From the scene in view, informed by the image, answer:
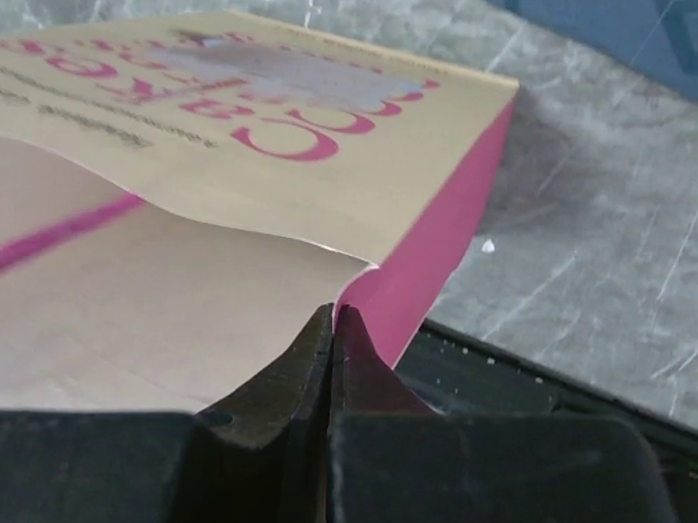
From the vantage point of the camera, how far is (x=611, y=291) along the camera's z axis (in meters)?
0.369

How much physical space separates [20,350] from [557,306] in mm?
329

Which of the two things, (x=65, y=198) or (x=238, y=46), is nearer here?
(x=65, y=198)

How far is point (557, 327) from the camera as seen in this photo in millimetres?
392

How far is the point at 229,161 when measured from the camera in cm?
15.7

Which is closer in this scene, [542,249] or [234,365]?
[234,365]

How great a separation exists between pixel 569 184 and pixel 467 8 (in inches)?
5.19

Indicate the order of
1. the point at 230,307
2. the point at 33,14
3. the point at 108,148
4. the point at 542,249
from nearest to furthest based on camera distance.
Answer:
the point at 108,148 < the point at 230,307 < the point at 542,249 < the point at 33,14

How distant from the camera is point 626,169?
1.117 feet

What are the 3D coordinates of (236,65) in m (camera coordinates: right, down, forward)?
(-0.053, -0.091, 0.252)

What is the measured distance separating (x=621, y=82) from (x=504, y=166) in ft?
0.281

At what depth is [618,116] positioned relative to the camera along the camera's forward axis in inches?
13.08

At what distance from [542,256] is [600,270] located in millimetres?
39

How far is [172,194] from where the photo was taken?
135 millimetres

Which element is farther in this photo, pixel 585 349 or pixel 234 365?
pixel 585 349

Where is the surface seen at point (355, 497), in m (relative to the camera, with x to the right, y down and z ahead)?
(0.000, 0.013, 0.031)

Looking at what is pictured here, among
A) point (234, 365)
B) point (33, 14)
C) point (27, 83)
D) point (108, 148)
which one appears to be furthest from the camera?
point (33, 14)

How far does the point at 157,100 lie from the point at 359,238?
4.04 inches

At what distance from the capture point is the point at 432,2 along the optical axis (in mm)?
348

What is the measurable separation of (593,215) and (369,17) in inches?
7.91

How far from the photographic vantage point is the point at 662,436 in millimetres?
388

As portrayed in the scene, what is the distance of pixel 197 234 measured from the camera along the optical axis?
30.1 cm

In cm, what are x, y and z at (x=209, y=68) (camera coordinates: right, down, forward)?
(-6.2, -8.6, 24.1)
